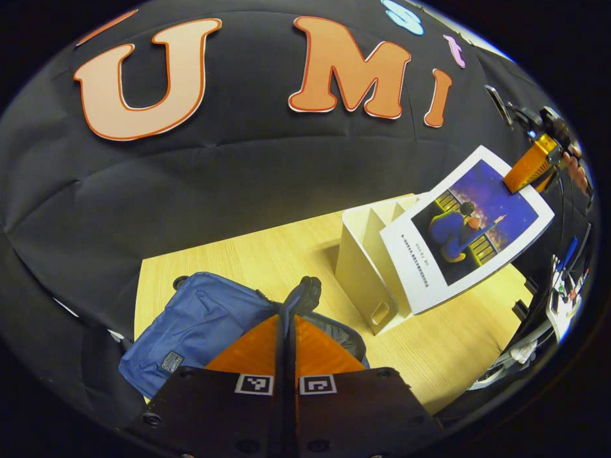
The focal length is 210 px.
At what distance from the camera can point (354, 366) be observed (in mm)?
76

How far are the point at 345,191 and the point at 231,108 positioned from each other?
1.505ft

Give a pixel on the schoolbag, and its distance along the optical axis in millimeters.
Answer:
(195, 326), 290 millimeters

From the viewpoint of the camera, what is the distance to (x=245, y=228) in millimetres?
626

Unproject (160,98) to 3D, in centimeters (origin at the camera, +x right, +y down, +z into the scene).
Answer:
(-26.6, -29.4, 25.5)

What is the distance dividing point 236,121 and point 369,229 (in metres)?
0.410

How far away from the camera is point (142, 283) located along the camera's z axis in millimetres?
462

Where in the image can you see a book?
[468,228]

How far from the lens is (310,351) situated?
3.58 inches

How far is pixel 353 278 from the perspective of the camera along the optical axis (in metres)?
0.436

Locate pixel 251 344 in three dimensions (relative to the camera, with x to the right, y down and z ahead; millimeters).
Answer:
(-27, 71, 94)

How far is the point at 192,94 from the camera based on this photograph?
28.0cm

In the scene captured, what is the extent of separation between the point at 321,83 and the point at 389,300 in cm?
50.8

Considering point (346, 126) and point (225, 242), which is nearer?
point (346, 126)

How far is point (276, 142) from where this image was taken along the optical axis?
1.481ft

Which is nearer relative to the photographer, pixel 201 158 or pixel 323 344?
pixel 323 344

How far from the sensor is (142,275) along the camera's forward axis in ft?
1.586

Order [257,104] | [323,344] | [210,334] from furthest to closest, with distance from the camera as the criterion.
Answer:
[257,104] > [210,334] > [323,344]

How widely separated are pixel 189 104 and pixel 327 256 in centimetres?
54.8
